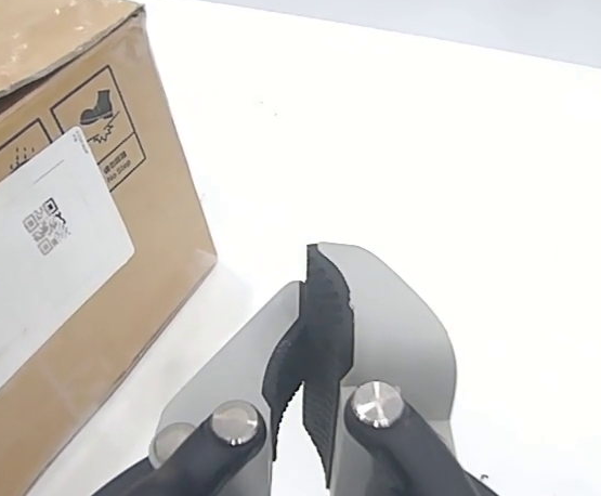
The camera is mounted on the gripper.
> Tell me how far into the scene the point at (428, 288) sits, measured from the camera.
31.6 cm
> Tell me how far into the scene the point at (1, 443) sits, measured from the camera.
22.7 cm
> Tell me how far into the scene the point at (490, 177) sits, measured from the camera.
37.5 cm
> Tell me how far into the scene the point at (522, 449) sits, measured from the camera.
24.8 cm
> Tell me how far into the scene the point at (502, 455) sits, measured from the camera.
24.6 cm
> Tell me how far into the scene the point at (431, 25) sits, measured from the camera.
178.0 cm
